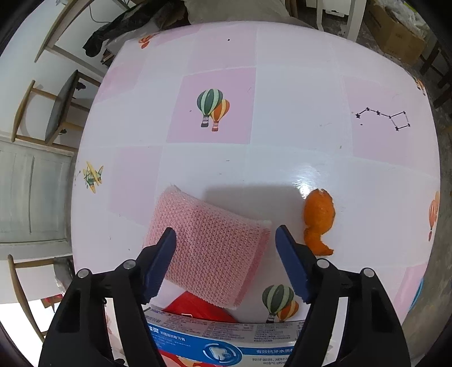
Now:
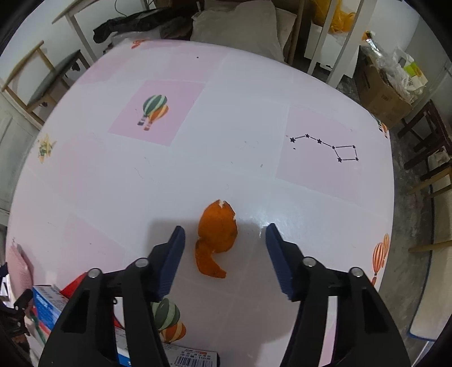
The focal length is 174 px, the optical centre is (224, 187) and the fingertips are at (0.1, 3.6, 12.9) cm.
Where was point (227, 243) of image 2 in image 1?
[330, 225]
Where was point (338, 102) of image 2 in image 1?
[378, 65]
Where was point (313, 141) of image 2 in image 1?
[373, 113]
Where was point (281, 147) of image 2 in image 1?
[351, 125]
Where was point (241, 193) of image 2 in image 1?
[331, 178]
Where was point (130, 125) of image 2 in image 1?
[193, 129]
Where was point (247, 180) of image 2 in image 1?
[332, 164]
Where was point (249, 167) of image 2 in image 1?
[331, 151]
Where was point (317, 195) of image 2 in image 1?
[387, 167]
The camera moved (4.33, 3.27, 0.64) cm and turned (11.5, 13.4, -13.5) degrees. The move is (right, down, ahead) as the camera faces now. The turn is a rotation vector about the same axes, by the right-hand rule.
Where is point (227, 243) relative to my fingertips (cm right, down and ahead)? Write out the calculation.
In image 1: (330, 225)
Lens distortion: too large to triangulate
Depth ~ 12.2 cm
Right of the camera ~ 0.2 cm
Down from the camera ~ 4.1 cm
From the fingertips = (right, down, depth) - fingertips = (0.2, 4.1, 12.2) - (0.1, 3.6, 12.9) = (0.1, 0.5, -0.7) cm
Is that point where the fingertips would close? yes
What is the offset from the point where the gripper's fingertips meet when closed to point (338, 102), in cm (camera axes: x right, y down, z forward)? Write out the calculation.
In image 1: (378, 65)
Lens distortion: too large to triangulate
Depth ~ 17.7 cm
Right of the camera ~ 15.4 cm
Down from the camera ~ -11.4 cm
From the fingertips = (right, down, depth) - fingertips = (15.4, -11.4, 17.7) - (0.1, 3.6, 12.9) = (15.3, -15.0, 4.8) cm
Is that point where the fingertips would close? no
